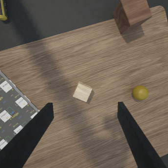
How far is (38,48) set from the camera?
0.862 ft

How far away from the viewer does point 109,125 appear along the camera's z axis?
0.298 m

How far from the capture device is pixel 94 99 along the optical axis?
0.286 m

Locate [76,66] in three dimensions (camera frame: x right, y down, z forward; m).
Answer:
(-0.016, -0.046, 0.272)

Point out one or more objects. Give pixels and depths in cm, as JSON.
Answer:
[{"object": "block", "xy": [82, 91], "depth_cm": 24.6}, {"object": "ball", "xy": [140, 92], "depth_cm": 24.9}]

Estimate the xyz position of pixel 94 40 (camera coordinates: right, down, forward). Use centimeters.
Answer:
(3.1, -11.4, 26.4)

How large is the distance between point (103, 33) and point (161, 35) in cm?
17.2

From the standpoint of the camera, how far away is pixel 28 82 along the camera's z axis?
0.900 feet

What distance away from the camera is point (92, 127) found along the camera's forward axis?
297 millimetres

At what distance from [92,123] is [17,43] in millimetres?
279

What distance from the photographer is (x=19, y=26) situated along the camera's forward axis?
255mm

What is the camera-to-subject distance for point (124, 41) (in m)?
0.266

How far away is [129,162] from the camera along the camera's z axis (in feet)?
1.042
